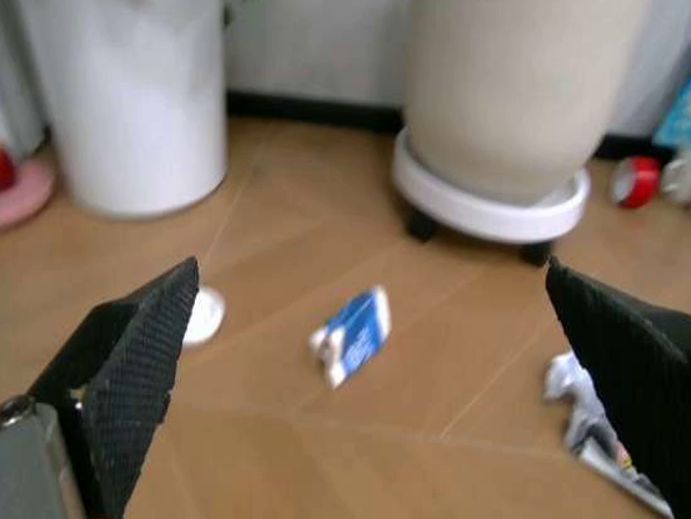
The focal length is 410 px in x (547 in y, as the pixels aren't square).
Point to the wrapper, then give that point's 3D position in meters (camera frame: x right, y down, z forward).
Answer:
[350, 330], at (0.006, 0.075, 0.573)

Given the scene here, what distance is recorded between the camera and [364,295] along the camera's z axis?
61.6 centimetres

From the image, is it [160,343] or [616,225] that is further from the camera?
[616,225]

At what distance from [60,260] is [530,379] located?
79.9cm

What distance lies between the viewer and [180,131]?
781mm

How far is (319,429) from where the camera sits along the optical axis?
0.52 meters

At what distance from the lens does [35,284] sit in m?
0.65

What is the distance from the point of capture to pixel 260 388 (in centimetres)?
55.0

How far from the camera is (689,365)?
0.07 meters

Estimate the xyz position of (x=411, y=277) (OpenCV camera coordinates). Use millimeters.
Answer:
(120, 24, 750)

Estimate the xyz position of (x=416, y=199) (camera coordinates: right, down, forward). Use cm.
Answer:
(13.8, -8.9, 80.2)

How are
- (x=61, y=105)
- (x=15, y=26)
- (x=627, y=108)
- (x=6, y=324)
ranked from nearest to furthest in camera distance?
(x=6, y=324)
(x=61, y=105)
(x=15, y=26)
(x=627, y=108)

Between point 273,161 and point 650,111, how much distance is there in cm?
104.4

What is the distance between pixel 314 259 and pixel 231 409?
0.29m

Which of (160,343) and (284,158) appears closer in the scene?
(160,343)

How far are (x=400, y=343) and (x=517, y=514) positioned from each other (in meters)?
0.24

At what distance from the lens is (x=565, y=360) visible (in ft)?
1.93

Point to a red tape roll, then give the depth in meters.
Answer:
(639, 181), 0.958 meters

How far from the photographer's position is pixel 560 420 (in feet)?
1.84
